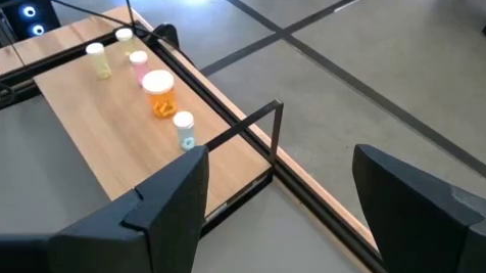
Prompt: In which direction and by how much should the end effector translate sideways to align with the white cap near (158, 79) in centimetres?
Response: 15.7 left

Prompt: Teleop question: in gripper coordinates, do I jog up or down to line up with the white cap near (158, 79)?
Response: down

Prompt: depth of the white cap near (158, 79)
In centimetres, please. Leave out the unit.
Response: 48.9

